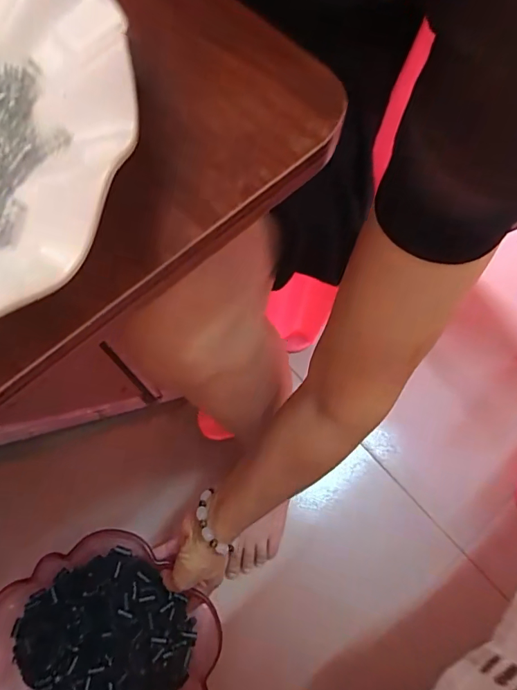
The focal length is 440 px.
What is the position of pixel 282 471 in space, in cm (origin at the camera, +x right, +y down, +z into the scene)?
(1.9, 10.2, 34.4)

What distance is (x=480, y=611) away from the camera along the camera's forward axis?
1.806 ft

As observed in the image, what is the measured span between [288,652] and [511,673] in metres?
0.472

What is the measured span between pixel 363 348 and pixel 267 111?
5.46 inches

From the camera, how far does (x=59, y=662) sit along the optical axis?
0.456 meters

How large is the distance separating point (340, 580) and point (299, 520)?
9.2 centimetres

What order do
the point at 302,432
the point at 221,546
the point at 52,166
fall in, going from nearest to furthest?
the point at 52,166, the point at 302,432, the point at 221,546

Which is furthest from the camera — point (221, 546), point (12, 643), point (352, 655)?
point (352, 655)

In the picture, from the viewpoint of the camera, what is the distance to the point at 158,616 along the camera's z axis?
1.541ft

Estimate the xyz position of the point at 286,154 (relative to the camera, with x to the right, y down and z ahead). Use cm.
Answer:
(1.0, -6.7, 15.9)

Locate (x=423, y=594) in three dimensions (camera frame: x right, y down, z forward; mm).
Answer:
(222, 336, 576)

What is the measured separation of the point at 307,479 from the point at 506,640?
0.514 ft

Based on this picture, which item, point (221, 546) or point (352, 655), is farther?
point (352, 655)

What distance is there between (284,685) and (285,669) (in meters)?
0.018

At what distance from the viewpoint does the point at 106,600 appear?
1.565 feet

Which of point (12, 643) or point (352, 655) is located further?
point (352, 655)

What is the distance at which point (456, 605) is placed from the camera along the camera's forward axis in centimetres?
56.8

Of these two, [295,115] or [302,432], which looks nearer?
[295,115]

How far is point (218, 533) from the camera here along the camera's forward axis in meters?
0.417

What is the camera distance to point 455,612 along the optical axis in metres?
0.564

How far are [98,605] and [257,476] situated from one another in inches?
11.20

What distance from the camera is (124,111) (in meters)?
0.135

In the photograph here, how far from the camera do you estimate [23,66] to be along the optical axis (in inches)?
5.90
